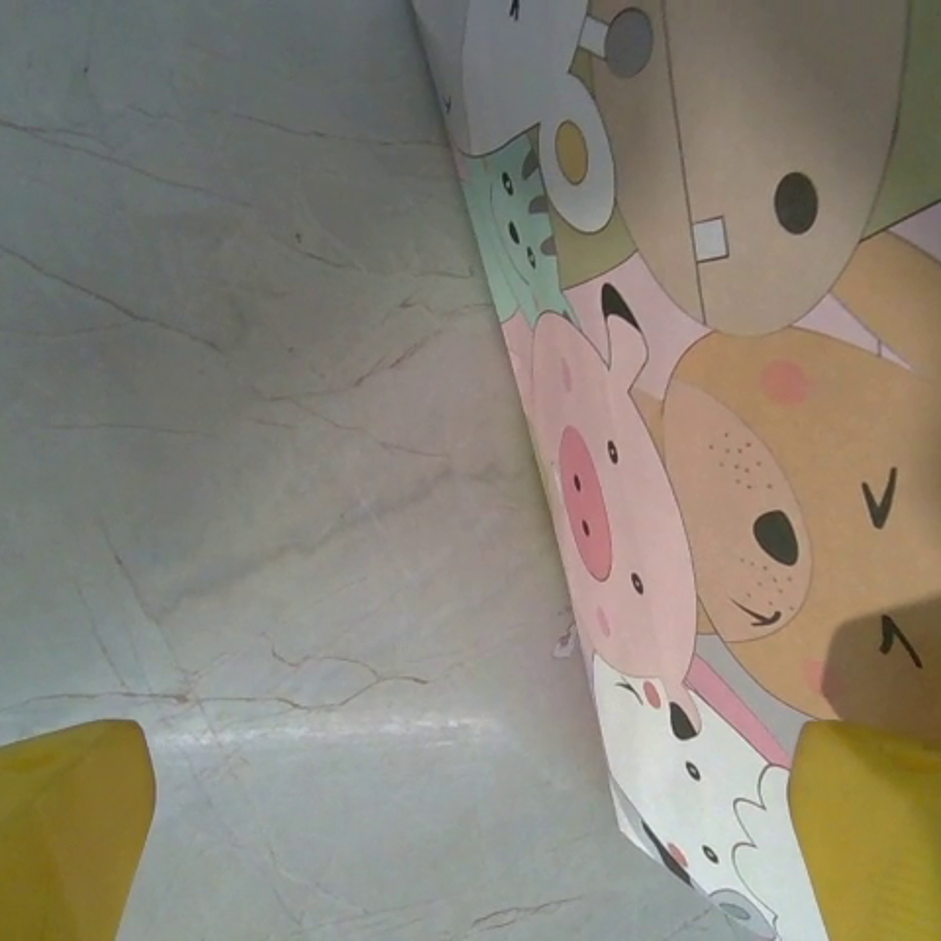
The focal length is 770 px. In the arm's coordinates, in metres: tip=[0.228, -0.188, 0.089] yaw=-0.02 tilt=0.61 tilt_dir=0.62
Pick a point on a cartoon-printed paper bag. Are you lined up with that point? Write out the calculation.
Cartoon-printed paper bag: pixel (792, 236)
Where the gripper would land if lowered straight down: (294, 615)
Error right in the picture: about 0.026 m
Error up in the picture: about 0.061 m
Picture right, in the arm's axes = (cos(yaw), sin(yaw)) = (cos(-0.02), sin(-0.02)) = (1.000, -0.020)
Picture up, in the arm's axes = (-sin(yaw), cos(yaw)) = (0.020, 1.000)
Move = error right * picture right + error up * picture up = 0.026 * (1.000, -0.020) + 0.061 * (0.020, 1.000) = (0.027, 0.060) m
New position = tip + move = (0.228, -0.188) + (0.027, 0.060) = (0.255, -0.128) m
Distance to move = sqrt(0.027^2 + 0.060^2) = 0.066 m
Lined up (within 0.02 m)? 0.066 >= 0.02, so no
